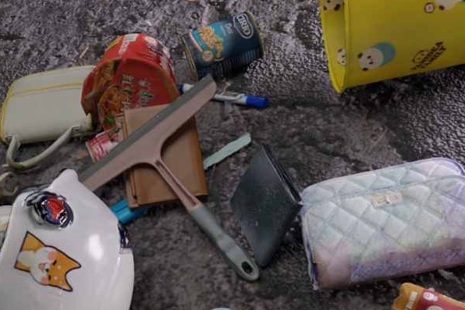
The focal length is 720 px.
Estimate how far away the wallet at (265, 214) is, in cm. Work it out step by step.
Opposite edges: (262, 144), (261, 268)
True size across the view ≈ 14.6 cm
Size in pixels = sqrt((262 - 261)^2 + (268 - 144)^2) = 124 px
Depth = focal length * true size / size in pixels = 720 * 14.6 / 124 = 84.8 cm
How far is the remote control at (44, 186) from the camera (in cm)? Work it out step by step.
Opposite edges: (6, 202), (106, 202)
True size across the view ≈ 13.7 cm
Size in pixels = 106 - 6 = 100 px
Depth = focal length * true size / size in pixels = 720 * 13.7 / 100 = 98.6 cm
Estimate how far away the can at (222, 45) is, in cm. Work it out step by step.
Opposite edges: (187, 59), (259, 34)
True size across the view ≈ 11.7 cm
Size in pixels = sqrt((259 - 187)^2 + (59 - 34)^2) = 76 px
Depth = focal length * true size / size in pixels = 720 * 11.7 / 76 = 110.8 cm
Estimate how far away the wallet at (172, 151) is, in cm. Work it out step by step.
Opposite edges: (162, 105), (162, 204)
True size across the view ≈ 12.8 cm
Size in pixels = 204 - 105 = 99 px
Depth = focal length * true size / size in pixels = 720 * 12.8 / 99 = 93.1 cm
